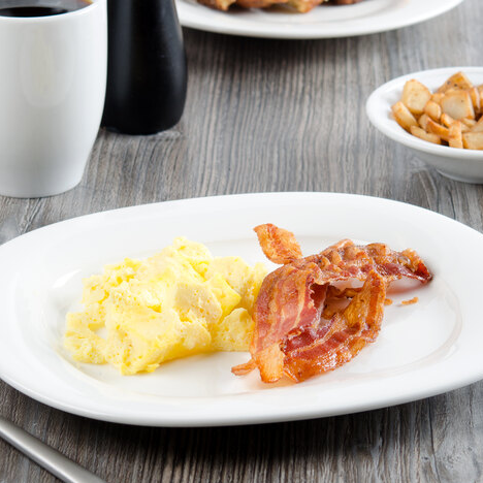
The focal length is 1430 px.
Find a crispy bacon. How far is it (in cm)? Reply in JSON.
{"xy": [319, 304], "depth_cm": 73.9}
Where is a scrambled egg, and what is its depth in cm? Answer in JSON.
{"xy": [165, 308], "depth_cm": 71.0}
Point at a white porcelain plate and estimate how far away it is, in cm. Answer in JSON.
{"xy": [203, 387], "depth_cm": 70.0}
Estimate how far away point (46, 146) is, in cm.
89.9
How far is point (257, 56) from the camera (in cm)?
114.8
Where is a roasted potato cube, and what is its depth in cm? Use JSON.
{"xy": [480, 140], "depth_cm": 91.5}
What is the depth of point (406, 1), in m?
1.171
